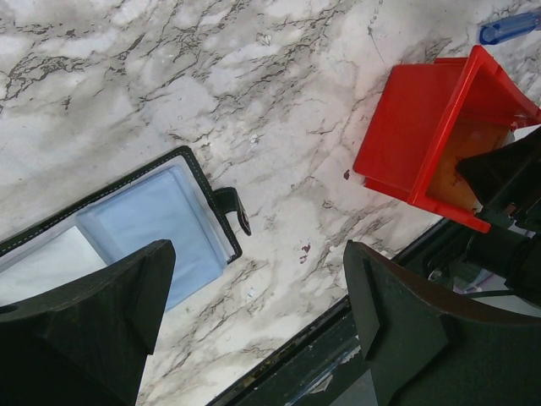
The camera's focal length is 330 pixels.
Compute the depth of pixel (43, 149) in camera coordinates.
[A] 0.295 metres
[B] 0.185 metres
[B]
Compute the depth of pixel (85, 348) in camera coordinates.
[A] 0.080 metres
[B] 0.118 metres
[A]
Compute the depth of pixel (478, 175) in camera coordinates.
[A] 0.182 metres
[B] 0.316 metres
[B]
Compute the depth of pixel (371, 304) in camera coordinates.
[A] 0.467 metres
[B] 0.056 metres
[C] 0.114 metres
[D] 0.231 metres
[C]
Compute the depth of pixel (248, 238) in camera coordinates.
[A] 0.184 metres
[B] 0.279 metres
[B]
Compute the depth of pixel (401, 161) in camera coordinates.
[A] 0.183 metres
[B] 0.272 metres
[B]
